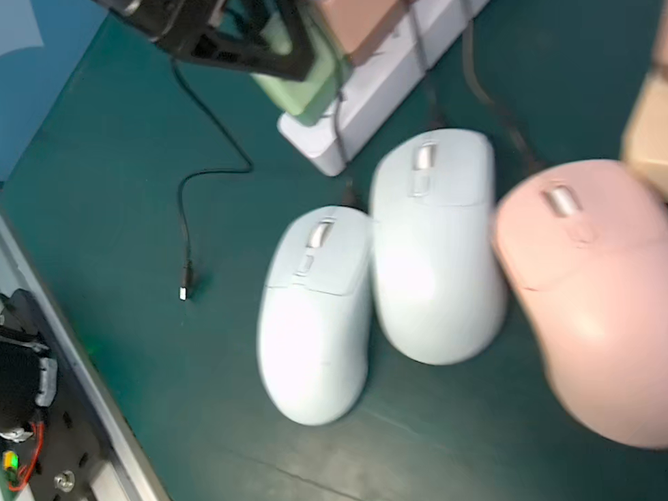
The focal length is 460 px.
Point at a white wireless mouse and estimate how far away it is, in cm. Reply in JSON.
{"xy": [314, 321], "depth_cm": 22.8}
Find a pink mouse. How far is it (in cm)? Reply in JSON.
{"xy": [605, 275], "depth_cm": 17.3}
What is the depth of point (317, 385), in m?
0.23
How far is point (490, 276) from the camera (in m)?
0.20
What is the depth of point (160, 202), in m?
0.37
